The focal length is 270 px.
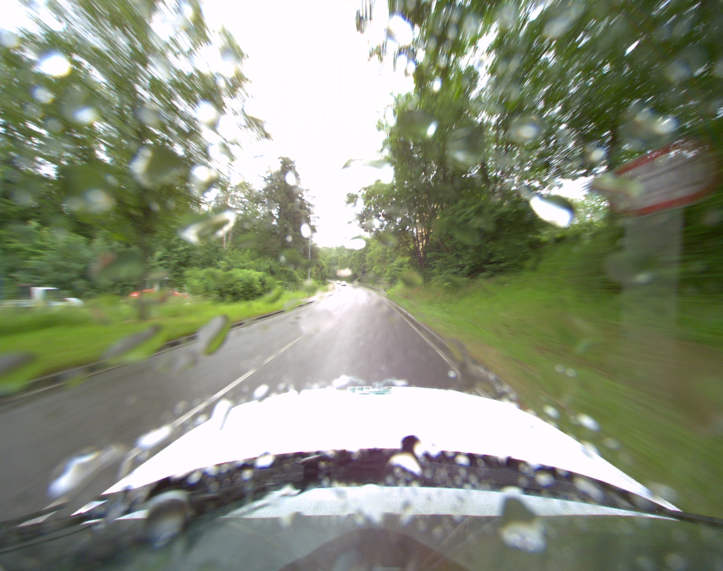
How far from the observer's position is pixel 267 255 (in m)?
45.4

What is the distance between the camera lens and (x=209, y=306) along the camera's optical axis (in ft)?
49.1

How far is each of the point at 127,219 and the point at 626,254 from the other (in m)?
15.4

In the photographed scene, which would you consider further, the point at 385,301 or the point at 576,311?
the point at 385,301

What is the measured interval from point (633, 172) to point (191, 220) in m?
12.3

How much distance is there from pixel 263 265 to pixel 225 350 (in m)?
32.7

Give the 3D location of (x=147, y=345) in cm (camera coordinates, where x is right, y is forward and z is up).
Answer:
(-520, 644, -146)

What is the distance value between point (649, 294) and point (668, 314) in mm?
1332

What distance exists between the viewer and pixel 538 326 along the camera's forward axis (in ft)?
25.7

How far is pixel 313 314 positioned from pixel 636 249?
12258mm

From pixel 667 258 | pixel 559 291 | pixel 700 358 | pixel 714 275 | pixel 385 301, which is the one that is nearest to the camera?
pixel 700 358

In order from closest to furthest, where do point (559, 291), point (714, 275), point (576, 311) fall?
1. point (714, 275)
2. point (576, 311)
3. point (559, 291)

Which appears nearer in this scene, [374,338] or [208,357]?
[208,357]

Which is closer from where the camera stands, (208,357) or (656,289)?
(208,357)

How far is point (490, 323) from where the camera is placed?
9.69 metres

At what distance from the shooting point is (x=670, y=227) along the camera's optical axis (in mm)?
6976

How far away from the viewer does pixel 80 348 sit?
5.52 meters

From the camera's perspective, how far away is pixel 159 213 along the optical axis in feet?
28.1

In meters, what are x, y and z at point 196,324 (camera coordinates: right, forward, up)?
(-5.63, 8.93, -1.33)

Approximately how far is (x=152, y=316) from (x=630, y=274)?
1543cm

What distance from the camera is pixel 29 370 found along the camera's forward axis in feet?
14.1

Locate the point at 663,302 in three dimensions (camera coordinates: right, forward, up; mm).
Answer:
(6740, 6147, -418)

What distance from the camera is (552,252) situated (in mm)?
13677
